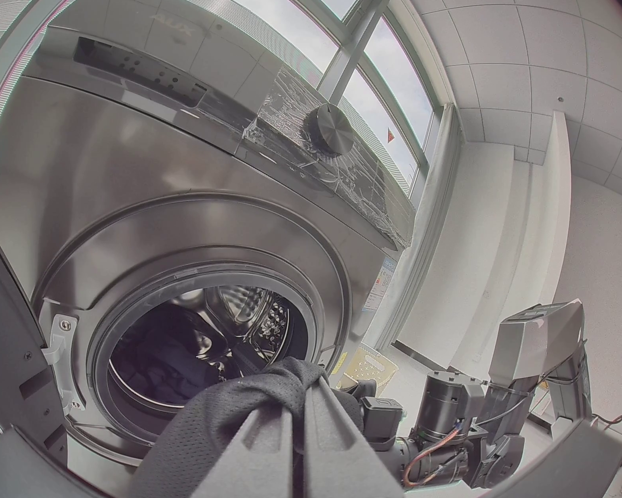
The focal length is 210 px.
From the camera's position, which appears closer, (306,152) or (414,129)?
(306,152)

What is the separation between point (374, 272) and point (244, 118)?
30.5 centimetres

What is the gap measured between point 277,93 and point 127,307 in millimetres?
238

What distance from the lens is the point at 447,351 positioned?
183.0 cm

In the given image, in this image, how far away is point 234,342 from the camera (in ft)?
1.815

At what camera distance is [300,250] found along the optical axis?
251 millimetres

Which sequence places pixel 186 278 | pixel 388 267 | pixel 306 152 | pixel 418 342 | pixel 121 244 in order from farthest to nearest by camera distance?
pixel 418 342 > pixel 388 267 > pixel 306 152 > pixel 186 278 > pixel 121 244

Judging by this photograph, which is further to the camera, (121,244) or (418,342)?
(418,342)

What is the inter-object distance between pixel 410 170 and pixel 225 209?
2.219m

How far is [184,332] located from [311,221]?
0.453 meters

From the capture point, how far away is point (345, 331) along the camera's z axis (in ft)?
1.178

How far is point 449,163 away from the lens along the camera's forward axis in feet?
6.502

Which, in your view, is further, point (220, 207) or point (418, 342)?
point (418, 342)

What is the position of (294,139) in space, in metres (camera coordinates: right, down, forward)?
(-0.014, -0.106, 0.187)

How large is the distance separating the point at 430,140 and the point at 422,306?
1869mm

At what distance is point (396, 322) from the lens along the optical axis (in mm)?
2031

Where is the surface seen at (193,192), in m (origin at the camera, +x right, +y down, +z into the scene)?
(-0.096, -0.049, 0.152)

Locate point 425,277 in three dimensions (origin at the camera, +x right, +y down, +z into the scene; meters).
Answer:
(1.328, 0.308, 2.212)

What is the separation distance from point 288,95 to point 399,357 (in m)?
2.488

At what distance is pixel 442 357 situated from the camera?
184.3 cm

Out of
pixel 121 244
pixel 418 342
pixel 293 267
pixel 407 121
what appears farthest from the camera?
pixel 418 342

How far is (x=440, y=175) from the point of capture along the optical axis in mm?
1848

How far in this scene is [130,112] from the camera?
0.335 ft
